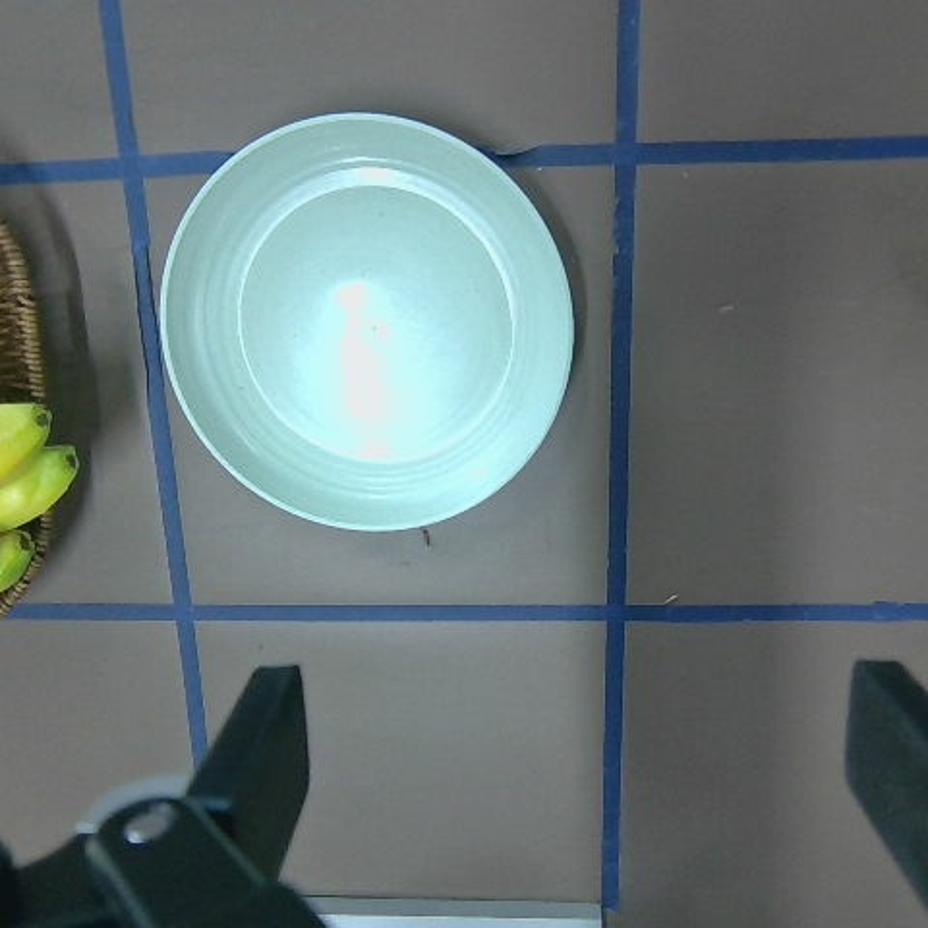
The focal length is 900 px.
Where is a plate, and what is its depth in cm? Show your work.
Location: (368, 308)
Edges: (365, 115), (365, 528)
Apparent span = 528 − 115 = 413 px
Physical span ≈ 19.6 cm
Depth = focal length × physical span ÷ apparent span = 900 × 19.6 ÷ 413 = 42.7 cm
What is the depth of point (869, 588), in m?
0.480
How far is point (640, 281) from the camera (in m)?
0.441
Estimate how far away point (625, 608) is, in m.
0.489
